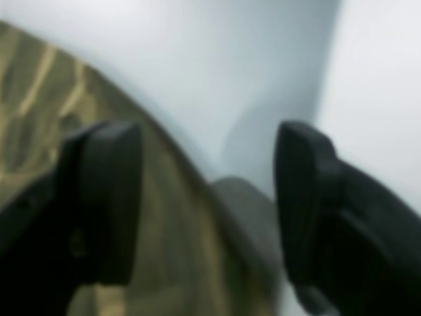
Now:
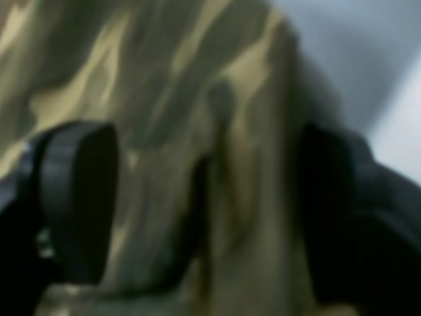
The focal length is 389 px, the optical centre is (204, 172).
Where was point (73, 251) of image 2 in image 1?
on the gripper
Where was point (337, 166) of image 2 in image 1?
on the gripper
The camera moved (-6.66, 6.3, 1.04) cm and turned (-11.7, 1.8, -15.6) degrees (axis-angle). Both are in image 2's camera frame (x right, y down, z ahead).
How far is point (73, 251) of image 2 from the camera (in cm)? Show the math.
In image 1: it moves with the camera, so can't triangulate
Depth ≈ 8.8 cm
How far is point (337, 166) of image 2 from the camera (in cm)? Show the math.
In image 1: it moves with the camera, so can't triangulate
Depth ≈ 8.3 cm
